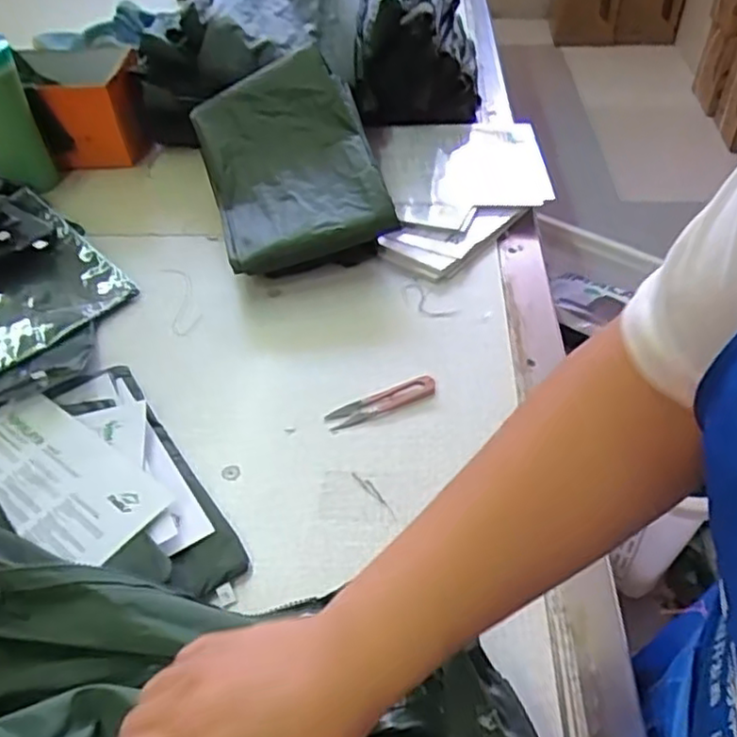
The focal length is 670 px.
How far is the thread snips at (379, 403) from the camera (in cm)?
59.5
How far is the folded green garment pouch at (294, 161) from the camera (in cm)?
78.1
